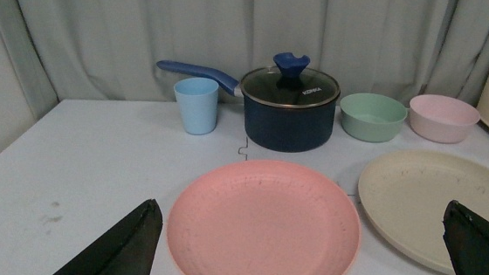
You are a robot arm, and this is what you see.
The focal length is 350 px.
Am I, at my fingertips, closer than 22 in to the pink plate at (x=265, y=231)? Yes
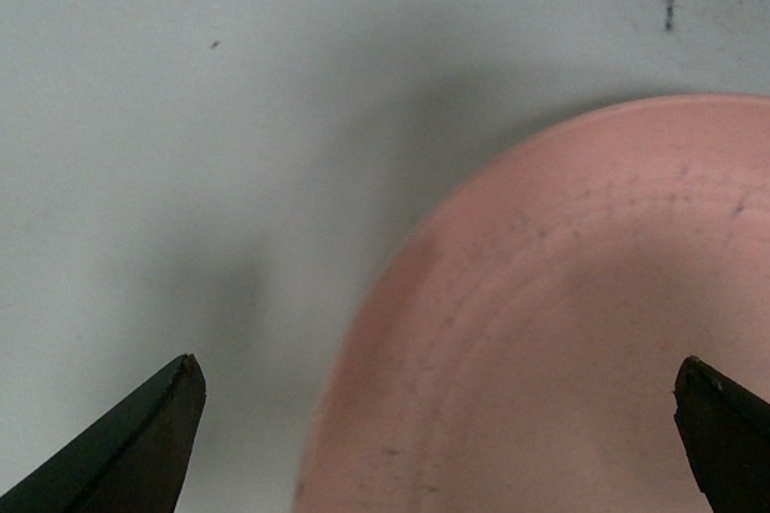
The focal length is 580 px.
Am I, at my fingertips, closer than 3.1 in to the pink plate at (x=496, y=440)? Yes
